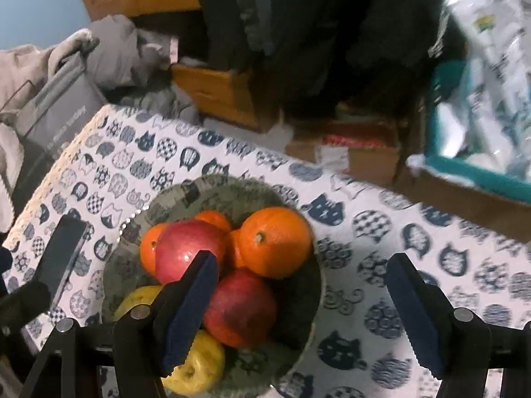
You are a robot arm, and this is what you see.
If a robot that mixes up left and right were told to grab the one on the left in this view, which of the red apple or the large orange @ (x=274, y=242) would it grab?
The large orange
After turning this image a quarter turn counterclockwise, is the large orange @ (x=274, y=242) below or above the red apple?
Above
